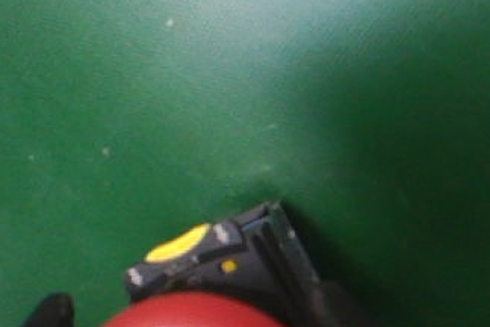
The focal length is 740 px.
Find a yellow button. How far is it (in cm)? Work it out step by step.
Location: (183, 242)
Edges: (147, 261), (206, 232)
Apparent size = √((206 − 147)² + (261 − 232)²) = 66 px
Actual size ≈ 1.2 cm
Depth = focal length × actual size ÷ apparent size = 740 × 1.2 ÷ 66 = 13.5 cm
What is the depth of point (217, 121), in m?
0.167
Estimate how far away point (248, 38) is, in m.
0.163
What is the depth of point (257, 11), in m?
0.162
